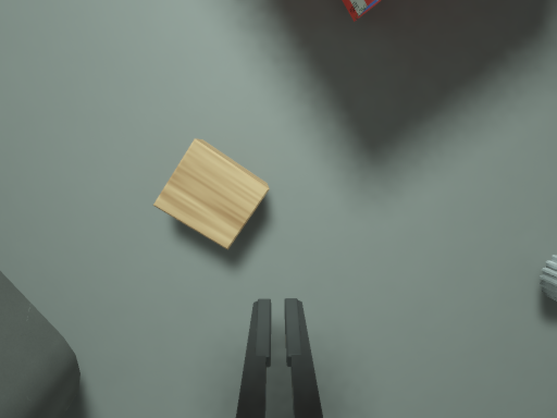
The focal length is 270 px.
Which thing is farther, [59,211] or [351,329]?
[351,329]

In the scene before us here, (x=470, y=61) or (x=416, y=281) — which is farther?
(x=416, y=281)

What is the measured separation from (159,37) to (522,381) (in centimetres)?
32.7

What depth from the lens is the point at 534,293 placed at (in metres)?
0.186

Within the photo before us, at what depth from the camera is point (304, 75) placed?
0.459 ft

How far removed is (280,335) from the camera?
0.570ft

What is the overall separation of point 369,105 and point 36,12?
16.3 cm

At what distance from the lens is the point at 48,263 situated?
14.9 centimetres

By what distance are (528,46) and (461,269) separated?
131 millimetres

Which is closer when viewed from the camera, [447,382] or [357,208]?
[357,208]

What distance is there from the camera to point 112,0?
0.409 feet

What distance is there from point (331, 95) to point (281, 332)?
0.144m

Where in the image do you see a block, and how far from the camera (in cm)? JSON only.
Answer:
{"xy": [211, 194], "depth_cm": 12.7}

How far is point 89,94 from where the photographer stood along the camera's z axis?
13.2 centimetres

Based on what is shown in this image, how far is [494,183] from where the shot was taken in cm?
16.4

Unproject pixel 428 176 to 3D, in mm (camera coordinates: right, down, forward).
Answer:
(87, -19, 159)

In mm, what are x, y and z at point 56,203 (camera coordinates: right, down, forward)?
(-116, -3, 142)

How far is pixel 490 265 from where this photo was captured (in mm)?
177
